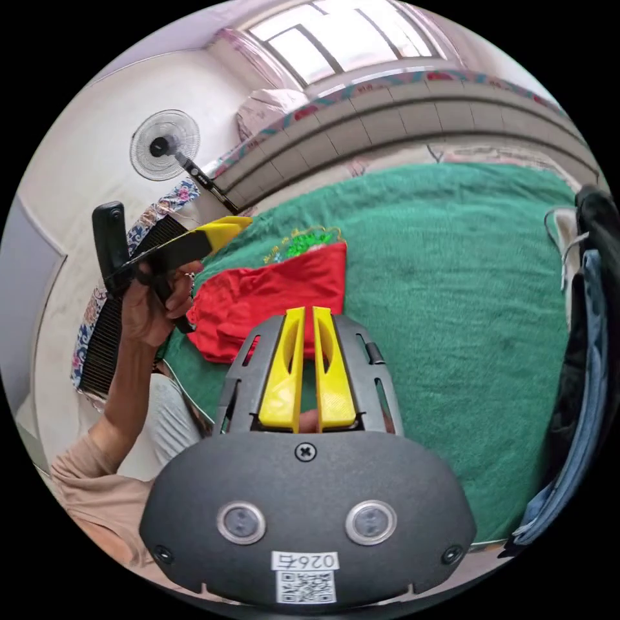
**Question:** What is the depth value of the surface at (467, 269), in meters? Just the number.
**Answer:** 0.240

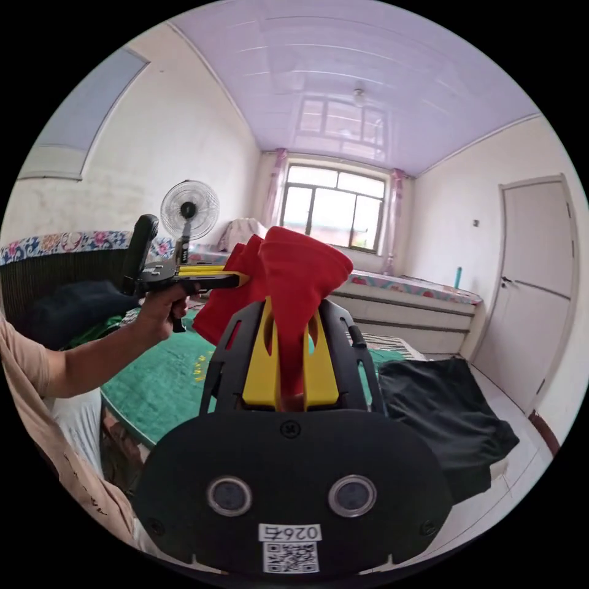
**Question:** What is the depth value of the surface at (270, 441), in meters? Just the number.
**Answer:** 0.042

